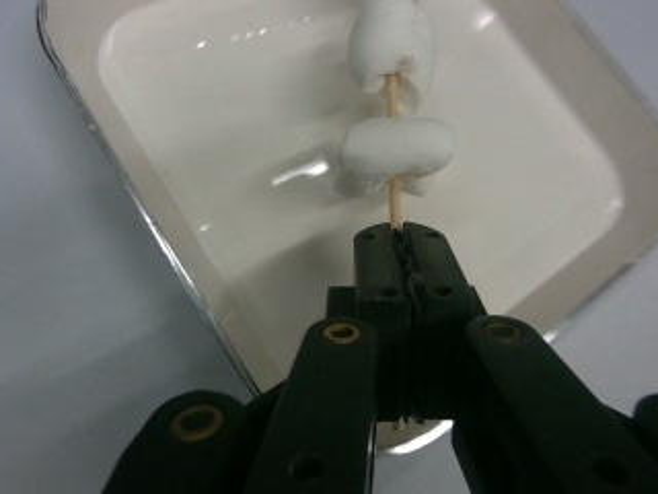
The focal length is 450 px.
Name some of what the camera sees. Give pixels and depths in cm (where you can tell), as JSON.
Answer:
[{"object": "shallow white square tray", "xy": [576, 132], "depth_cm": 15.5}, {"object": "thin wooden skewer", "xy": [391, 206]}]

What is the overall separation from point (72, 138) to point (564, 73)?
6.29 inches

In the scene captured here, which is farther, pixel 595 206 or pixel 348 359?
pixel 595 206

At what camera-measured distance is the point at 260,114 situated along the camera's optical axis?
0.450 feet

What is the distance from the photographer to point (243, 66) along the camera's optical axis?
0.141 metres

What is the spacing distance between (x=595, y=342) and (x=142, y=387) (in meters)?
0.130

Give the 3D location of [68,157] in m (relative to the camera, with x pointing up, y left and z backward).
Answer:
(0.024, 0.070, -0.124)

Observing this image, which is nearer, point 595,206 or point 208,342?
point 208,342

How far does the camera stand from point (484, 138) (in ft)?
0.489

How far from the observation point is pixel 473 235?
0.447 feet

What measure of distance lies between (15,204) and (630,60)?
0.738ft

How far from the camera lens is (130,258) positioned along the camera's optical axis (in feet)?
0.387

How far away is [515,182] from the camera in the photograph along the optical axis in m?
0.145

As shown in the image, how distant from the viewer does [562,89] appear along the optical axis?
156mm

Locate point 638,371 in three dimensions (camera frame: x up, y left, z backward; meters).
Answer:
(-0.039, -0.097, -0.134)

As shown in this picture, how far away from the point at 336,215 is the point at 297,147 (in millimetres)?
24

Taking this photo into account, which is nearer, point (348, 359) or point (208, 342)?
point (348, 359)

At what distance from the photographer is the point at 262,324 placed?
0.384ft
